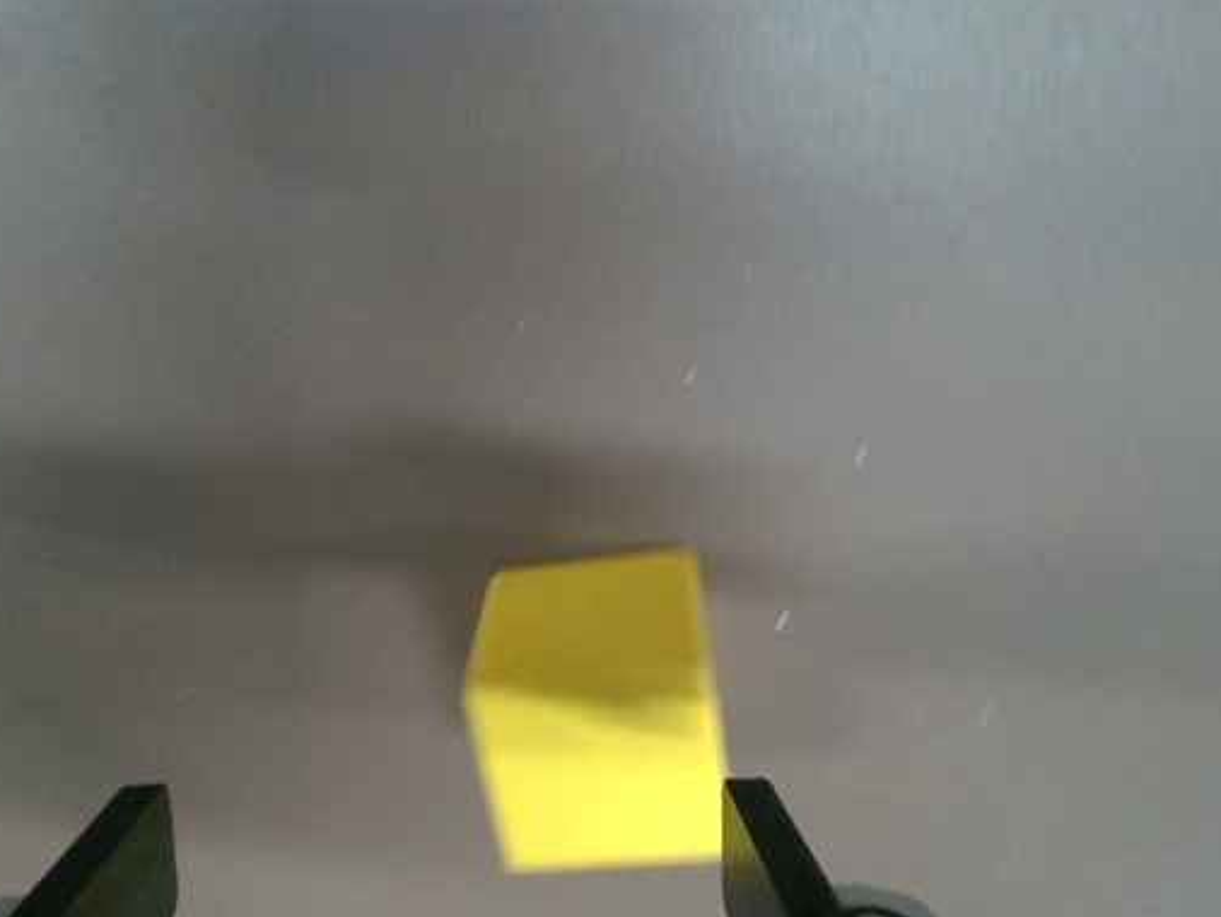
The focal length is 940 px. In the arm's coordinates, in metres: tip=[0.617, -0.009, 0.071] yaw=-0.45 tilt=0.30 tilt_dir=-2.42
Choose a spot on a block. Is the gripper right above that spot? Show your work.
Block: pixel (592, 703)
Spot straight below the gripper: (479, 672)
Error right in the image ~ 0.025 m
Error up in the image ~ -0.001 m
Image right, in the arm's axes = (cos(yaw), sin(yaw)) = (cos(-0.45), sin(-0.45)) = (0.900, -0.435)
Image up, in the arm's axes = (-sin(yaw), cos(yaw)) = (0.435, 0.900)
Move = error right * image right + error up * image up = 0.025 * (0.900, -0.435) + (-0.001) * (0.435, 0.900) = (0.022, -0.012) m
Goal = tip + move = (0.617, -0.009) + (0.022, -0.012) = (0.639, -0.021) m
Length of the move = sqrt(0.022**2 + (-0.012)**2) = 0.025 m
Lined up (within 0.02 m)? 0.025 >= 0.02, so no
